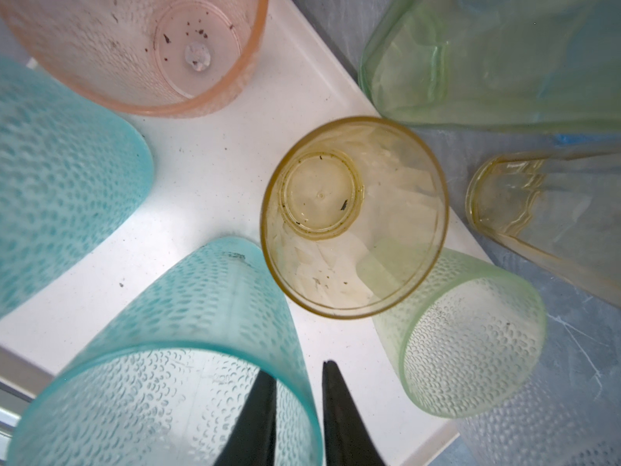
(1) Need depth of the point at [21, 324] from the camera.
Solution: Close to 0.162 m.
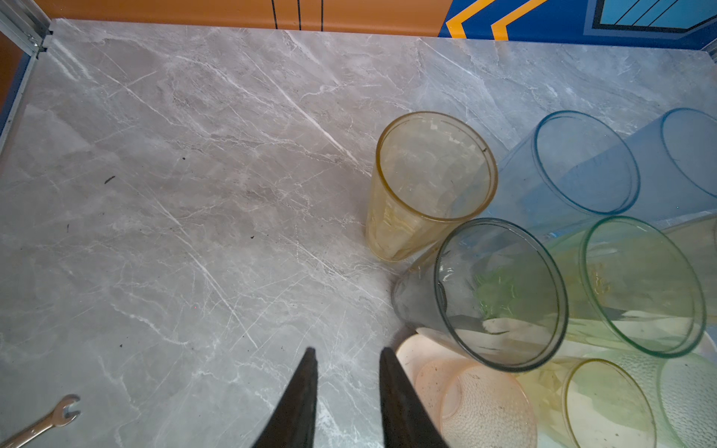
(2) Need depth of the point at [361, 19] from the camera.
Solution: Close to 0.406 m.
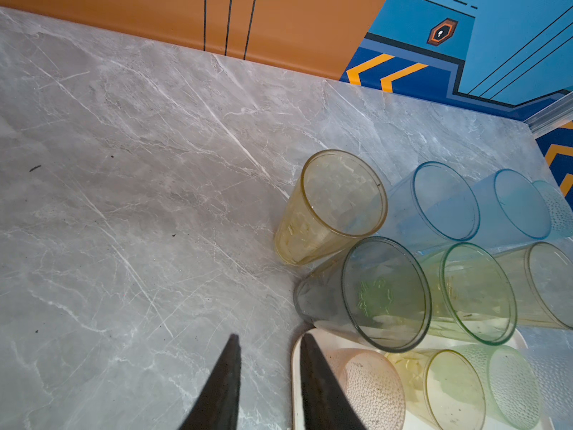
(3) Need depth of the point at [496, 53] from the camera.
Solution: Close to 0.503 m.
